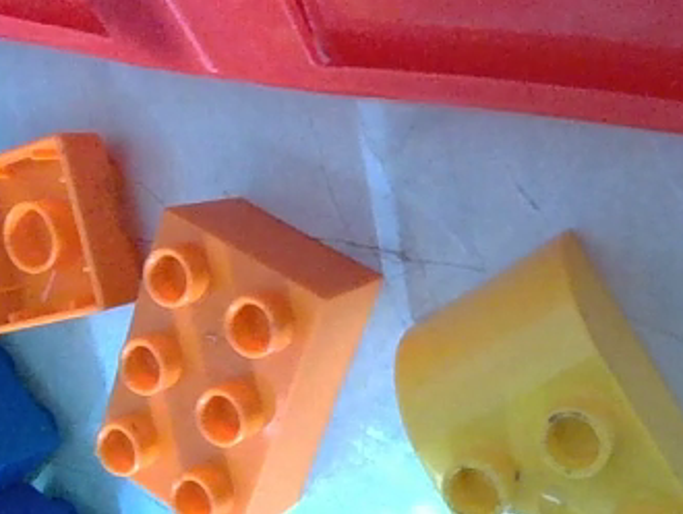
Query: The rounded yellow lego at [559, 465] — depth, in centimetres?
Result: 10.1 centimetres or so.
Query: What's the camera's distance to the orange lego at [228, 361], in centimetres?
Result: Close to 13.0 centimetres.
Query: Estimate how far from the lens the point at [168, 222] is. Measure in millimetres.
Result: Looks like 133 millimetres.
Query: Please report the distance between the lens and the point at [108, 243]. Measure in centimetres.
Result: It's roughly 15.2 centimetres from the lens.
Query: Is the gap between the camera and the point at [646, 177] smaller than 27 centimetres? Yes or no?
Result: yes
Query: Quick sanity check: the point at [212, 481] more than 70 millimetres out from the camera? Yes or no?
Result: yes
